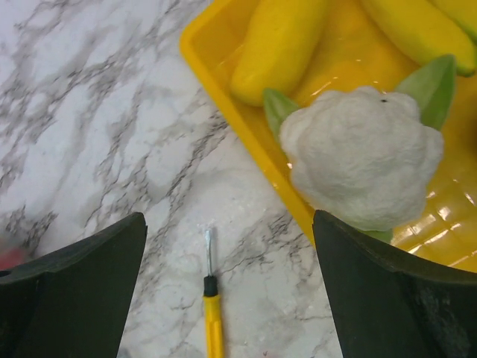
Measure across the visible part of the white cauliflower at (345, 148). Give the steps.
Physical size ≈ 11.0 cm
Endpoints: (282, 126), (430, 179)
Apparent size = √((430 - 282)² + (179 - 126)²) = 157 px
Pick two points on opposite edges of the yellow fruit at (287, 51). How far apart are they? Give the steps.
Physical size ≈ 5.9 cm
Endpoints: (245, 37), (310, 59)
Apparent size = √((310 - 245)² + (59 - 37)²) = 69 px
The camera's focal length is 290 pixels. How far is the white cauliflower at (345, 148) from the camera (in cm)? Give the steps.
Depth = focal length · physical size / apparent size = 290 · 11.0 / 157 = 20.3 cm
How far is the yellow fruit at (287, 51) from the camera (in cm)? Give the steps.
Depth = focal length · physical size / apparent size = 290 · 5.9 / 69 = 24.8 cm
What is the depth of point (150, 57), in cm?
33.3
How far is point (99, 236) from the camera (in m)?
0.110
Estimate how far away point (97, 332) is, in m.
0.098
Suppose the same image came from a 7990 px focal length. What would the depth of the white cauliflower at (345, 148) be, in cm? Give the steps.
Depth = focal length · physical size / apparent size = 7990 · 11.0 / 157 = 559.8 cm
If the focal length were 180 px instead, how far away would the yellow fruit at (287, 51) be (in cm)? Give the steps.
Depth = focal length · physical size / apparent size = 180 · 5.9 / 69 = 15.4 cm
